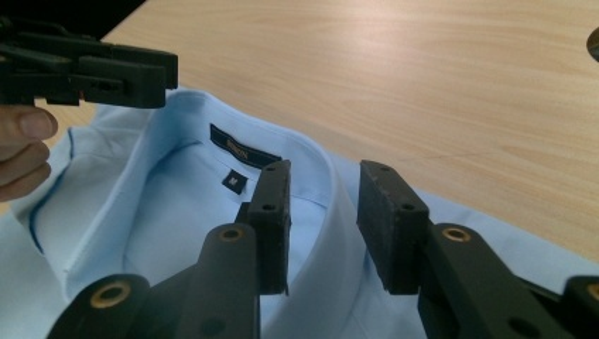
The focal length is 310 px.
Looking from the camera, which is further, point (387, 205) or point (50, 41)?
point (50, 41)

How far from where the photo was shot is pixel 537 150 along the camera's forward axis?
156 millimetres

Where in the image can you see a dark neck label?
(243, 150)

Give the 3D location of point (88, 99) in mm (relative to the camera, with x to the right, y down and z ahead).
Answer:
(-112, -37, 162)

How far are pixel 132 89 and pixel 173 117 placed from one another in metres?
0.049

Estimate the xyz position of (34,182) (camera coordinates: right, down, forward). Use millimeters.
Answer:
(-172, 9, 198)

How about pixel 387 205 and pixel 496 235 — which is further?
pixel 496 235

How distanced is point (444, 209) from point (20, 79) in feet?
0.701

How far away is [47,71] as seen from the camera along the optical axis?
0.153 m

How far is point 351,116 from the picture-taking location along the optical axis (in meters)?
0.208

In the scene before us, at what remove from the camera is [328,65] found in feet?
0.801

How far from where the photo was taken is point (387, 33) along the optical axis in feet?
0.791

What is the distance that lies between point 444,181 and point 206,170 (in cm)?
14.7

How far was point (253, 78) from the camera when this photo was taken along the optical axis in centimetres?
26.8

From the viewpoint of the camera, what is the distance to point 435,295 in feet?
0.223

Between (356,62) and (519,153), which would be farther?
(356,62)

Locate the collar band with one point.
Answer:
(328, 218)

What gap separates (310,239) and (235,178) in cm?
6.7

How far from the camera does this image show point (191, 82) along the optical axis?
298mm
